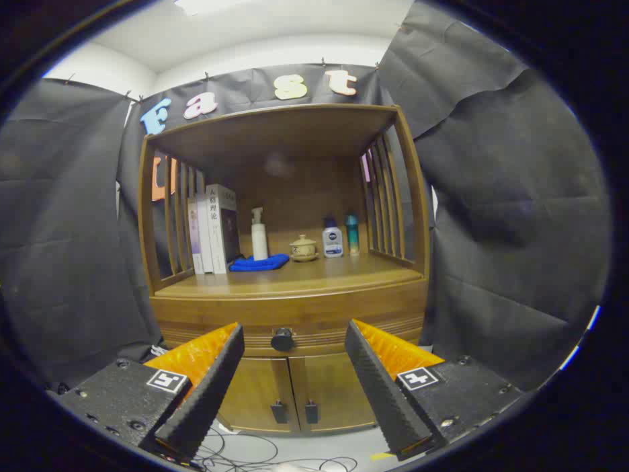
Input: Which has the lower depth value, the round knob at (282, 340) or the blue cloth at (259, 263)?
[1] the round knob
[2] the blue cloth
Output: 1
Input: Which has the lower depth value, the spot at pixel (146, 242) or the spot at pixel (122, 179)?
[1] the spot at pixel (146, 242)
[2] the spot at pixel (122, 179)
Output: 1
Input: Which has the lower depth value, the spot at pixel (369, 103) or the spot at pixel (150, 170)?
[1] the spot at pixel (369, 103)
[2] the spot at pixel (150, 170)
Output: 2
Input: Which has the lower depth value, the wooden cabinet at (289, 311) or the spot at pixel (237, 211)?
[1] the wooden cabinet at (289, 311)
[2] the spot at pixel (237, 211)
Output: 1
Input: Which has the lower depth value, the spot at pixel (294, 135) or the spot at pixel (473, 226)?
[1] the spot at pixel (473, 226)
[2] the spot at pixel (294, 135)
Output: 2
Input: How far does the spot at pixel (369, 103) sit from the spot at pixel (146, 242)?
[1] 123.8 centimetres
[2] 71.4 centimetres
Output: 1
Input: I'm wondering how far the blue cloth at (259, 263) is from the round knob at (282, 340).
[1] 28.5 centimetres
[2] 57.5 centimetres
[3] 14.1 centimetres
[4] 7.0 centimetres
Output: 1
